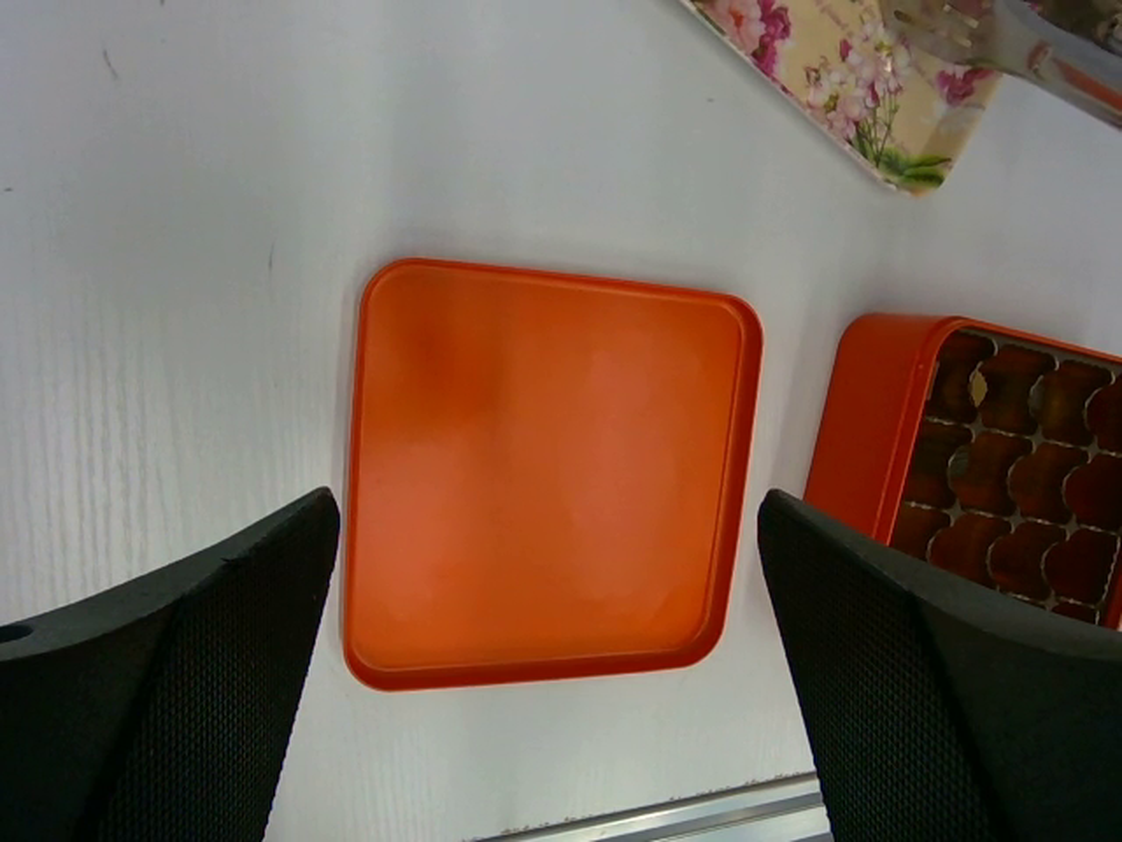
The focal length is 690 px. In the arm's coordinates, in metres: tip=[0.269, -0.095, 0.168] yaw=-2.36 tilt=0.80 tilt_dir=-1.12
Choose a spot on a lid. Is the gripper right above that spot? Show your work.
Lid: at (551, 428)
Spot straight below the gripper: (436, 422)
Offset right in the image ≈ 0.052 m
Offset up in the image ≈ -0.005 m
Image right, in the arm's axes = (cos(yaw), sin(yaw)) = (cos(-2.36), sin(-2.36)) = (-0.710, -0.704)
Image up, in the arm's axes = (-sin(yaw), cos(yaw)) = (0.704, -0.710)
Move = offset right × image right + offset up × image up = 0.052 × (-0.710, -0.704) + (-0.005) × (0.704, -0.710) = (-0.040, -0.033) m
Goal = tip + move = (0.269, -0.095) + (-0.040, -0.033) = (0.229, -0.128) m
Distance to move = √((-0.040)² + (-0.033)²) = 0.052 m
Lined up (within 0.02 m)? 0.052 ≥ 0.02, so no
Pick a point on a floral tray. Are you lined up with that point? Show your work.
Floral tray: at (901, 109)
Spot straight below the gripper: (436, 422)
Offset right in the image ≈ 0.231 m
Offset up in the image ≈ 0.149 m
Image right, in the arm's axes = (cos(yaw), sin(yaw)) = (cos(-2.36), sin(-2.36)) = (-0.710, -0.704)
Image up, in the arm's axes = (-sin(yaw), cos(yaw)) = (0.704, -0.710)
Move = offset right × image right + offset up × image up = 0.231 × (-0.710, -0.704) + 0.149 × (0.704, -0.710) = (-0.059, -0.268) m
Goal = tip + move = (0.269, -0.095) + (-0.059, -0.268) = (0.210, -0.363) m
Distance to move = √((-0.059)² + (-0.268)²) = 0.274 m
Lined up (within 0.02 m)? 0.274 ≥ 0.02, so no
